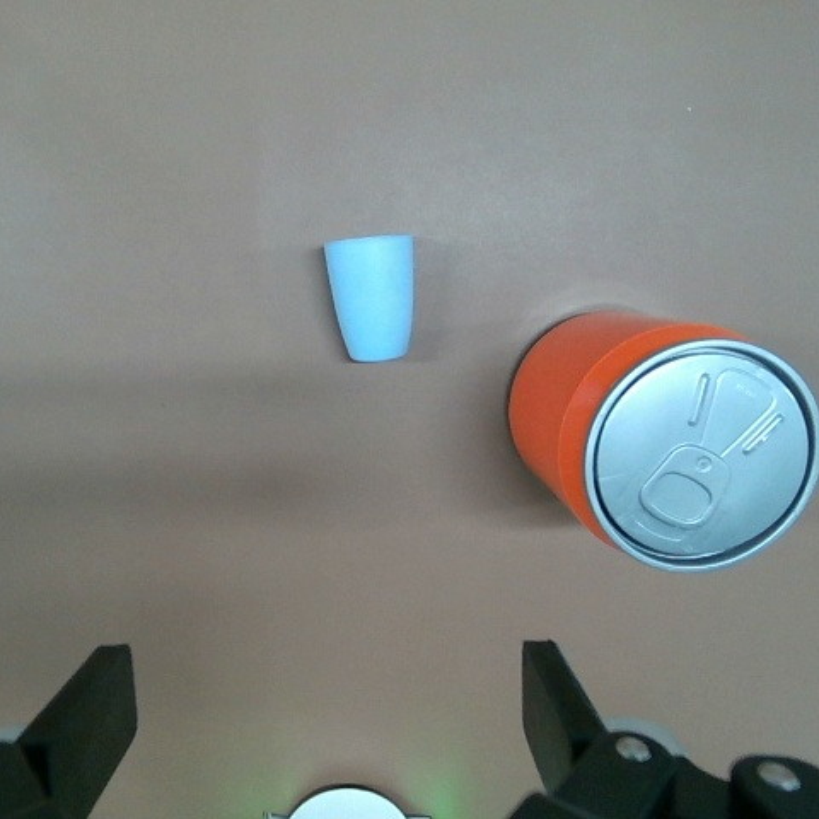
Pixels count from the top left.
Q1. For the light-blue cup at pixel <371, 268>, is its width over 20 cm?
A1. No

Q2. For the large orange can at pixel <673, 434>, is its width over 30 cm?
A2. No

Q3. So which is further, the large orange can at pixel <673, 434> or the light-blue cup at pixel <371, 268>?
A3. light-blue cup

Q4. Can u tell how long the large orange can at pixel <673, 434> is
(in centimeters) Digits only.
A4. 24.7

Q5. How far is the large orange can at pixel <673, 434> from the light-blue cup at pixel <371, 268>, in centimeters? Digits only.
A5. 26.9

